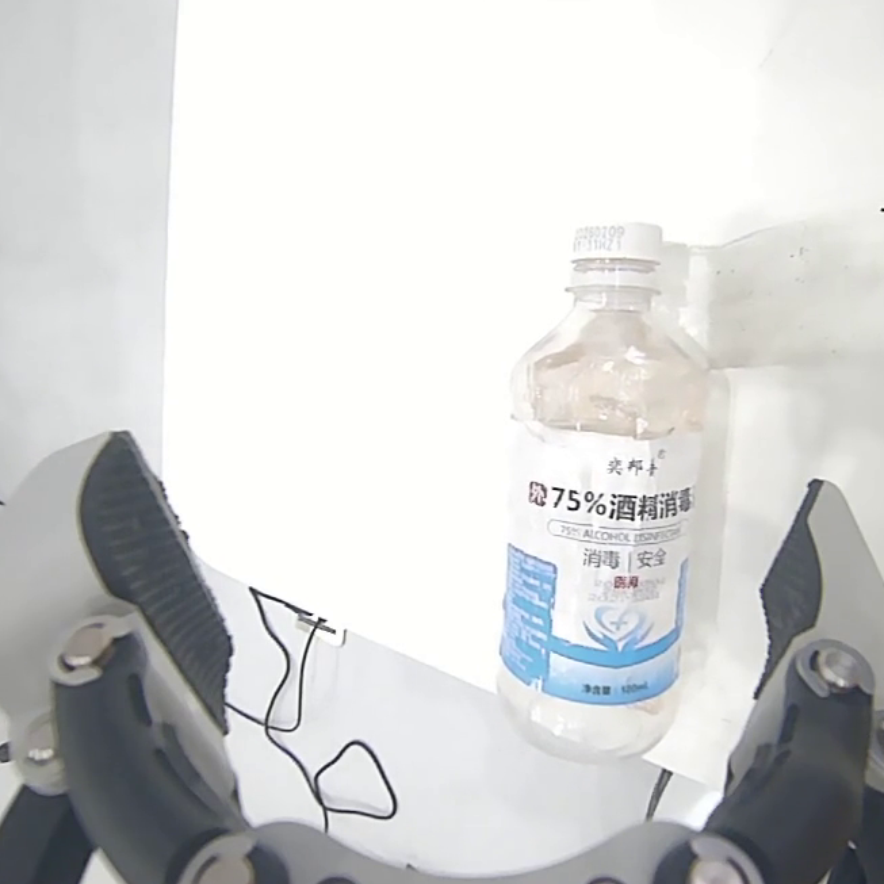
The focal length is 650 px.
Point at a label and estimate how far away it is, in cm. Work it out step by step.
Position in the image: (603, 509)
Opposite edges: (592, 704), (606, 435)
Size in pixels = sqrt((606 - 592)**2 + (704 - 435)**2) = 269 px
Actual size ~ 8.9 cm
Depth = focal length * actual size / size in pixels = 650 * 8.9 / 269 = 21.5 cm
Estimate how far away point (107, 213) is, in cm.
117.5
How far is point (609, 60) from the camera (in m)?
0.230
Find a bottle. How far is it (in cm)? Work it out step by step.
Position in the image: (608, 395)
Opposite edges: (590, 759), (617, 225)
Size in pixels = sqrt((617 - 590)**2 + (759 - 225)**2) = 535 px
Actual size ~ 17.3 cm
Depth = focal length * actual size / size in pixels = 650 * 17.3 / 535 = 21.0 cm
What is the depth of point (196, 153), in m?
0.316
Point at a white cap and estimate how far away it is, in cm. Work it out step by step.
Position in the image: (596, 241)
Opposite edges: (575, 239), (661, 244)
Size in pixels = sqrt((661 - 575)**2 + (244 - 239)**2) = 86 px
Actual size ~ 2.6 cm
Depth = focal length * actual size / size in pixels = 650 * 2.6 / 86 = 19.7 cm
